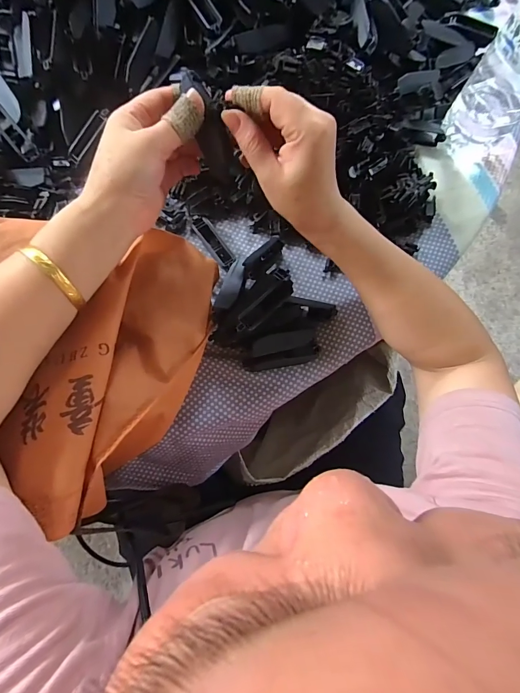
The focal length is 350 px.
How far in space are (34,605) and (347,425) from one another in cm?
45.3

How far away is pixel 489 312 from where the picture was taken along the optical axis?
1259 mm

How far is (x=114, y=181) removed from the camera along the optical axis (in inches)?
9.29

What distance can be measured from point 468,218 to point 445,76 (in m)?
0.19

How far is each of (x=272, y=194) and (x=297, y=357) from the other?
0.504ft

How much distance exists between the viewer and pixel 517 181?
4.646 feet

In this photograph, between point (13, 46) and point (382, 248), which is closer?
point (382, 248)

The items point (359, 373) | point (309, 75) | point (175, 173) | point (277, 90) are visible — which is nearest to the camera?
point (277, 90)

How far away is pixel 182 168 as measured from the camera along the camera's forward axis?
30.3cm

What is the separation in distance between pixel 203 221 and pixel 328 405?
1.281ft

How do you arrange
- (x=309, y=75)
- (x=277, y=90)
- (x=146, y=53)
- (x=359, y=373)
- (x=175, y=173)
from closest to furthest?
(x=277, y=90)
(x=175, y=173)
(x=309, y=75)
(x=146, y=53)
(x=359, y=373)

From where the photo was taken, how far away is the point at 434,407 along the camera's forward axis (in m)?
0.32

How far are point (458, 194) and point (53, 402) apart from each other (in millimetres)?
458

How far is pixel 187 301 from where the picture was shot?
0.31 m

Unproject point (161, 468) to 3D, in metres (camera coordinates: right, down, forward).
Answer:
(-0.105, 0.130, 0.379)

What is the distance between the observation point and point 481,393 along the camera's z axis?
1.019 ft

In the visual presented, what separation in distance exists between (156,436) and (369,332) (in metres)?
0.23

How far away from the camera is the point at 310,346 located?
35.4 centimetres

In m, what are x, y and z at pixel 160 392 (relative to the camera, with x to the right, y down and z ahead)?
(-0.081, 0.038, 0.290)

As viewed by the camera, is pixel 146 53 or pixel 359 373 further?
pixel 359 373

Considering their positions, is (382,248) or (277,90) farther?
(382,248)

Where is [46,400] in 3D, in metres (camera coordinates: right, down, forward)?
(-0.160, 0.040, 0.265)

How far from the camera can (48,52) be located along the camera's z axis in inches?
14.17
